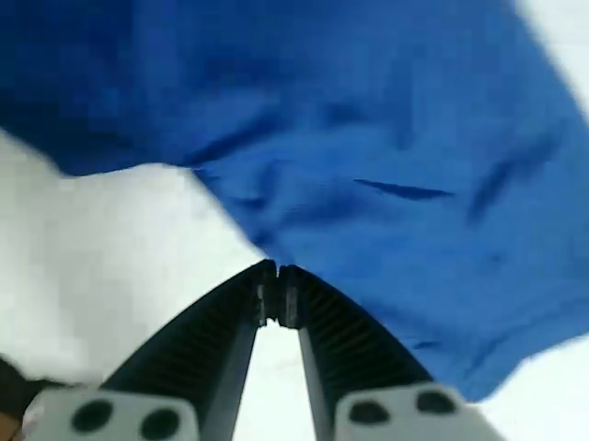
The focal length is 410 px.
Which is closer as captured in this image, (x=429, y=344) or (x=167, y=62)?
(x=167, y=62)

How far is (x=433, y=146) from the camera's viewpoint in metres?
0.180

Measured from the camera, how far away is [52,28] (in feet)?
0.528

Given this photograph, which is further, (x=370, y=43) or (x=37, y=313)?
(x=37, y=313)

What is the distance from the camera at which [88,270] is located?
0.705 feet

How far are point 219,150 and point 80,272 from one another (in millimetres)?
105

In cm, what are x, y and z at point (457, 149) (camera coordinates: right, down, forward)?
(6.6, -3.1, 18.0)

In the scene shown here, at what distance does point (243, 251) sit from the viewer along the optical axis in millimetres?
207

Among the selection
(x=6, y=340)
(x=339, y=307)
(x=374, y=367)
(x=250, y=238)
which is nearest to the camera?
(x=374, y=367)

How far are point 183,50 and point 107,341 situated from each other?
169 mm

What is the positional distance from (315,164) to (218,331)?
0.102 m

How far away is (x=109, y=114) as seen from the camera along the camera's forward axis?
0.576 feet

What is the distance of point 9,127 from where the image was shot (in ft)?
0.587

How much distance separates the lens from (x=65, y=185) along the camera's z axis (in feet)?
0.631

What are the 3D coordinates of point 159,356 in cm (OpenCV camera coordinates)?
(-3.2, 3.0, 9.1)

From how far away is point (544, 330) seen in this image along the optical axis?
22.6 cm

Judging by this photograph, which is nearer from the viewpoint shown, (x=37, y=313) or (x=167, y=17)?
(x=167, y=17)

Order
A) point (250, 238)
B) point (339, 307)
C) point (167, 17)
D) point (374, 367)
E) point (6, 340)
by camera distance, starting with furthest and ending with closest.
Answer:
point (6, 340) → point (250, 238) → point (167, 17) → point (339, 307) → point (374, 367)

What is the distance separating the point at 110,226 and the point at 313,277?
12.2cm

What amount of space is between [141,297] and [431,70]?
0.591 ft

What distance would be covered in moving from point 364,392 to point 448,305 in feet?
0.504

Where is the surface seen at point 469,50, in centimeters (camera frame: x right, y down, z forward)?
(6.4, -6.6, 16.1)

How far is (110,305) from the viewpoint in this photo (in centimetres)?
22.6
